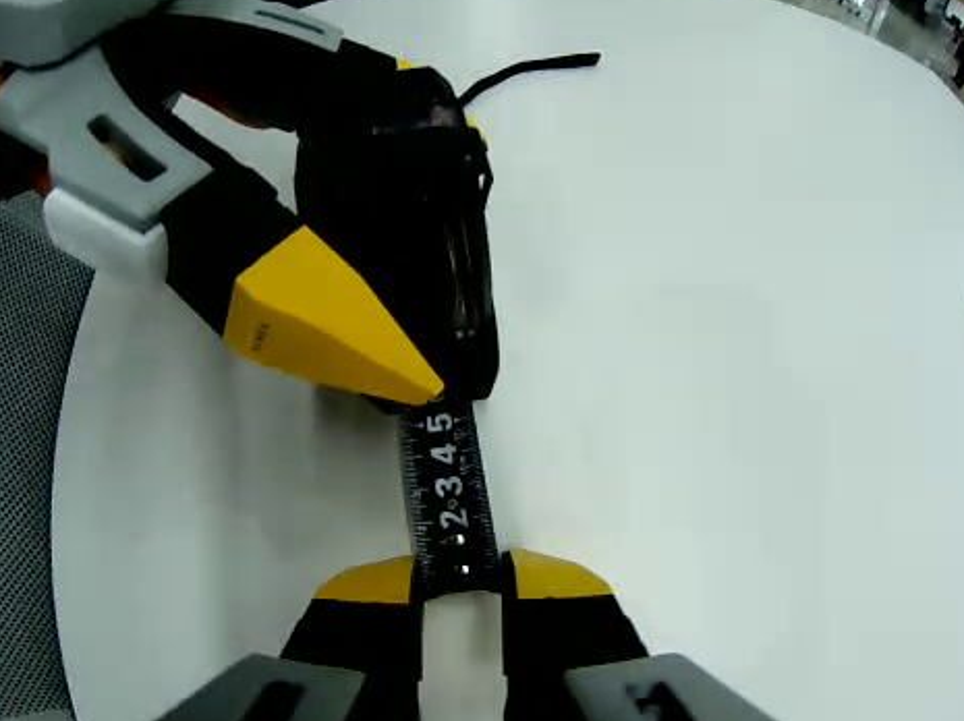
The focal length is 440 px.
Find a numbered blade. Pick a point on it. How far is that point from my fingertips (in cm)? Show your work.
Where the fingertips would meet: pixel (479, 549), depth ≈ 12.5 cm
Numbered blade: pixel (440, 431), depth ≈ 11.9 cm
Forward = object depth − fingertip depth = 11.9 − 12.5 = -0.6 cm
Right of the fingertips ≈ -1.1 cm
Down from the fingertips ≈ -3.9 cm
Distance = √(forward² + right² + down²) = √((-0.6)² + (-1.1)² + (-3.9)²) = 4.1 cm
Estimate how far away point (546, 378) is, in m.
0.147
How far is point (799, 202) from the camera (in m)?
0.172
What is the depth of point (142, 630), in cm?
11.4
